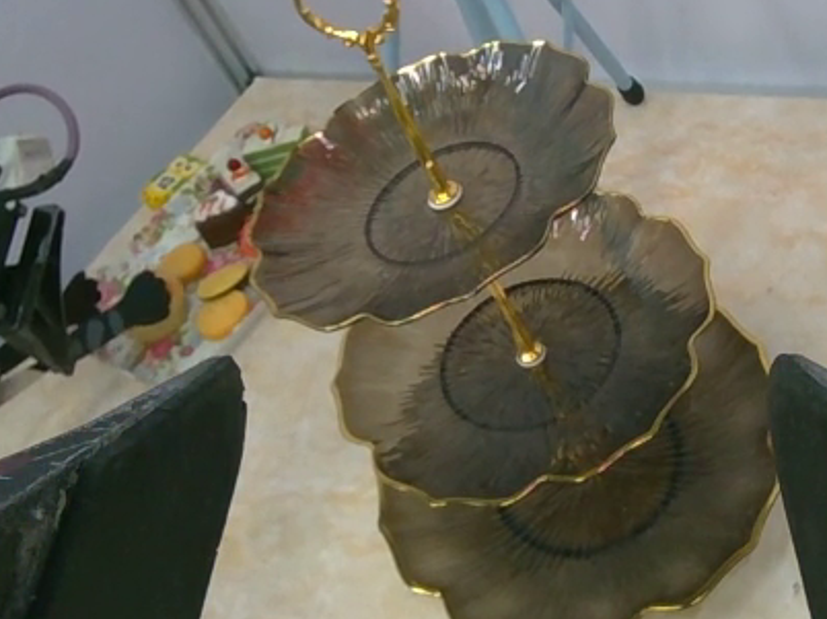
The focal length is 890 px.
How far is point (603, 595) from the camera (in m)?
0.478
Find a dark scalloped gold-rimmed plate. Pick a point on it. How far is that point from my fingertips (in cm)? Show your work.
Where the fingertips would meet: at (505, 374), depth ≈ 14.9 cm
Dark scalloped gold-rimmed plate: at (373, 256), depth ≈ 38.4 cm
Forward = object depth - fingertip depth = 38.4 - 14.9 = 23.5 cm
Right of the fingertips ≈ -6.3 cm
Down from the fingertips ≈ -1.8 cm
Straight-line distance = √(forward² + right² + down²) = √(23.5² + (-6.3)² + (-1.8)²) = 24.4 cm
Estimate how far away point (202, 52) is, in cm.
103.8
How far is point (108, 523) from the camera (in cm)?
9.8
